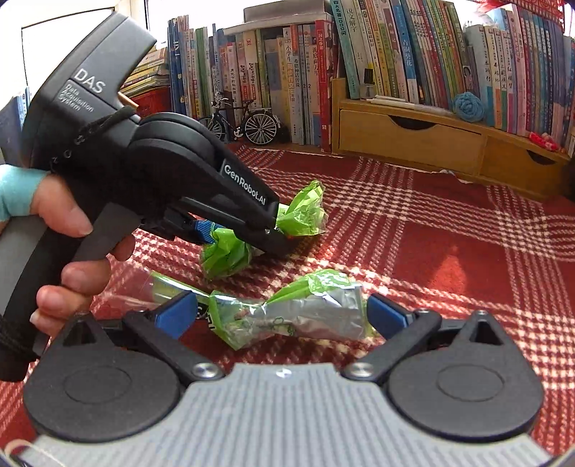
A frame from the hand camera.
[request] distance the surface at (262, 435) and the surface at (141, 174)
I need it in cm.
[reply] Approximately 10.7 centimeters.
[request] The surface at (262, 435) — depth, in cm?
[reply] Approximately 3.8 centimeters.
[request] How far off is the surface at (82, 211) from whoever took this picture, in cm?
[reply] Approximately 9.6 centimeters.
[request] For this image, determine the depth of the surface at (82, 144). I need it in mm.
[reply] Approximately 84 millimeters.
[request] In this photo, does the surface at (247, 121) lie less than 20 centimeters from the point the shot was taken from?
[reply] No.
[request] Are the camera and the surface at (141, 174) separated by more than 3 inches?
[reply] Yes.
